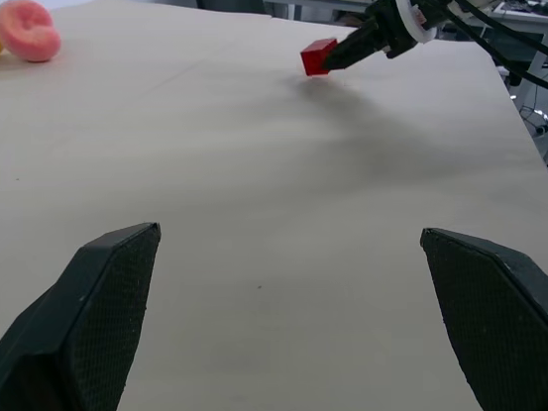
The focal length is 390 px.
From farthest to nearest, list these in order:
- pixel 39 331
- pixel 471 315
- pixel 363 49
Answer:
1. pixel 363 49
2. pixel 471 315
3. pixel 39 331

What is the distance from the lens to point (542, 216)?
0.281m

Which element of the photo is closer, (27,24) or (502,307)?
(502,307)

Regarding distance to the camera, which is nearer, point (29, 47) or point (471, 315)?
point (471, 315)

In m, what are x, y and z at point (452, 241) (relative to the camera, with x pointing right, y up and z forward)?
(0.041, -0.008, 0.090)

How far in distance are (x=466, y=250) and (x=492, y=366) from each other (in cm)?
2.3

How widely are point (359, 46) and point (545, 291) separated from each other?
0.392 meters

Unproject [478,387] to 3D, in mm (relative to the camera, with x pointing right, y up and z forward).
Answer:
(40, -36, 76)

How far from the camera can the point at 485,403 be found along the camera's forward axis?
2.90 inches

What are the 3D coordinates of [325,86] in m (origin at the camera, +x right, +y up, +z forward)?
(0.061, 0.140, 0.465)

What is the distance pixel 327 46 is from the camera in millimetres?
447

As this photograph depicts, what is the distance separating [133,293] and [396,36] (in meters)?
0.384

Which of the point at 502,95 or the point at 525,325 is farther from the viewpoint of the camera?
the point at 502,95

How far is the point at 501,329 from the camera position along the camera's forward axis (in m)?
0.070

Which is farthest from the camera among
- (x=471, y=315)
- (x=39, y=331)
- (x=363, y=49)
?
(x=363, y=49)

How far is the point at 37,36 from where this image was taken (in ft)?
1.570

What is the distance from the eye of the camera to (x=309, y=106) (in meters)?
0.415

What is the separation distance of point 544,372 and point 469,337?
0.77 inches

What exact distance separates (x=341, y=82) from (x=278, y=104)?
106mm

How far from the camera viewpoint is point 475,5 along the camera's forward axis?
34.5cm

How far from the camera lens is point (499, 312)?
0.234 ft

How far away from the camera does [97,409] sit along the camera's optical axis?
0.064 meters
